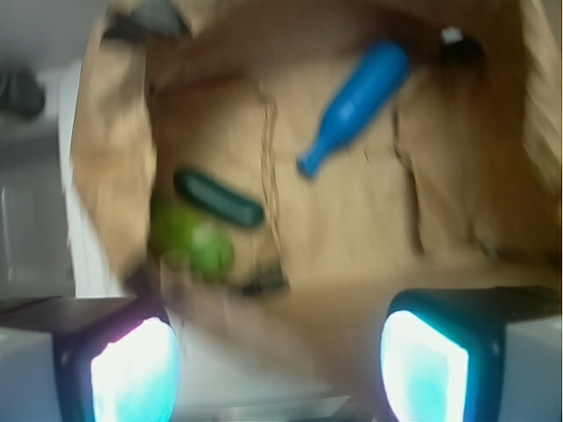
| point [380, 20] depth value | 20.7 cm |
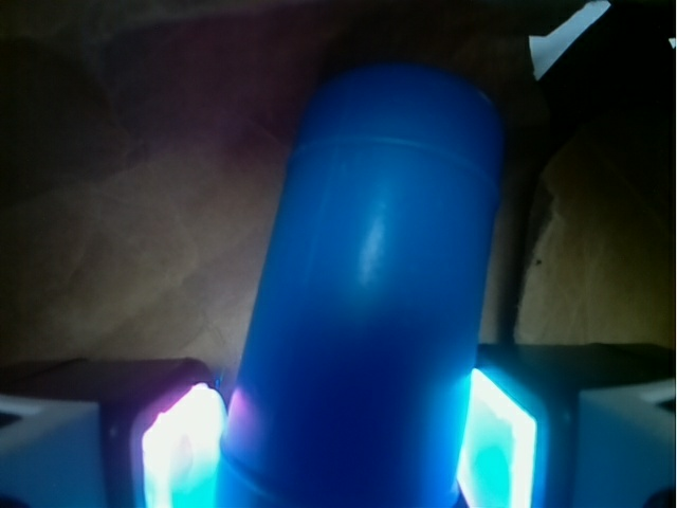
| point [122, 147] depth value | 8.9 cm |
